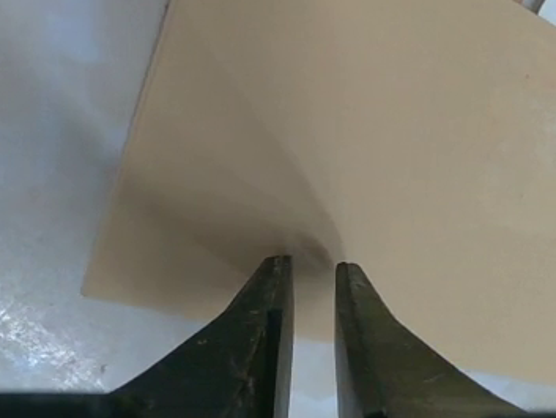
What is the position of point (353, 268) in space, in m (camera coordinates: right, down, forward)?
(0.015, 0.012, 0.134)

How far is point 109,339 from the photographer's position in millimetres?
151

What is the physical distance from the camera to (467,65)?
0.144m

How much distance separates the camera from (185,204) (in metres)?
0.142

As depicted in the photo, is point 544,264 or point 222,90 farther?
point 544,264

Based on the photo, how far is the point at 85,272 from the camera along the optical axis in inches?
5.65

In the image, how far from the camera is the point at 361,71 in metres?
0.140

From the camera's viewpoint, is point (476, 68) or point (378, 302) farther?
point (476, 68)

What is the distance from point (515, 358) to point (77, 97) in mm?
128

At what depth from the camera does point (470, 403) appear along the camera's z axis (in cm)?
7.6

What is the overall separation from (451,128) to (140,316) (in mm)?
80

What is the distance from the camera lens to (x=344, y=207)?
0.151 metres

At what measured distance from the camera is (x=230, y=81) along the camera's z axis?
0.442ft

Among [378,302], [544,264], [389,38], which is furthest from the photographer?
[544,264]

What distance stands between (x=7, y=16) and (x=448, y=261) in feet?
0.355

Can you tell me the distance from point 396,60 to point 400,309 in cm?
6.1

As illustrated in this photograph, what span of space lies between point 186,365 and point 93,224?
0.060m

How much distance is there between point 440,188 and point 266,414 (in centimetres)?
8.1

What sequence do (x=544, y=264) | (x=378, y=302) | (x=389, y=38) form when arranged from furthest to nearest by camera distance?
(x=544, y=264)
(x=389, y=38)
(x=378, y=302)

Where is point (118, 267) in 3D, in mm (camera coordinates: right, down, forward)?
(-33, 12, 145)

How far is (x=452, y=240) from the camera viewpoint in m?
0.161

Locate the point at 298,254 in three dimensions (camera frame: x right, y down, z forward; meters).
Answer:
(0.005, 0.010, 0.153)
